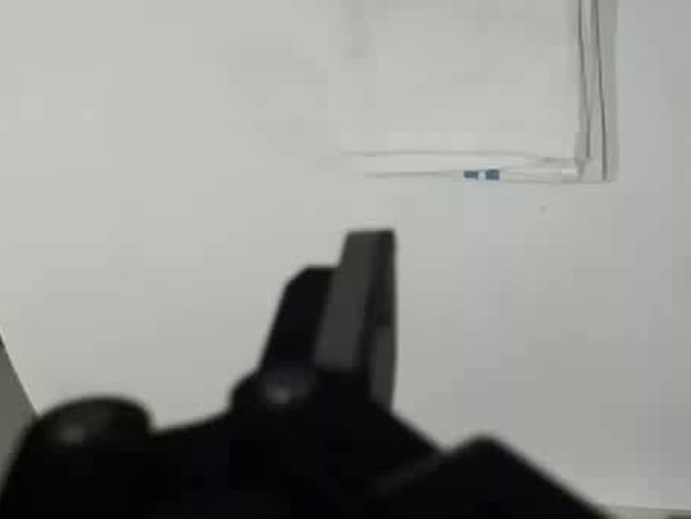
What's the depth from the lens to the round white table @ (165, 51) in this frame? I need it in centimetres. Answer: Estimated at 78.6 centimetres.
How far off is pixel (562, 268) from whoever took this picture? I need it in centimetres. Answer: That's 74.7 centimetres.
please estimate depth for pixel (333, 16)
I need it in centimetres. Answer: 71.3 centimetres from the camera.
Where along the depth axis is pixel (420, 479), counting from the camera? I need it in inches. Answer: Looks like 3.8 inches.
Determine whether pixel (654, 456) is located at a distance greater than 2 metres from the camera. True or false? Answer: false
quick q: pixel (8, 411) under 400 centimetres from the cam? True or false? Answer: true
